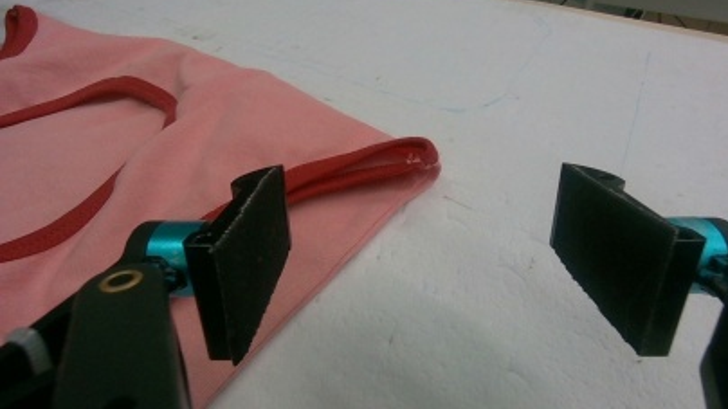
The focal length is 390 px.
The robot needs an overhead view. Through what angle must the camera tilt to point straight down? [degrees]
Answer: 44°.
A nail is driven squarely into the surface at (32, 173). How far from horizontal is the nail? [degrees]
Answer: 88°.
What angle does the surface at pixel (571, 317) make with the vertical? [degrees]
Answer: 90°.
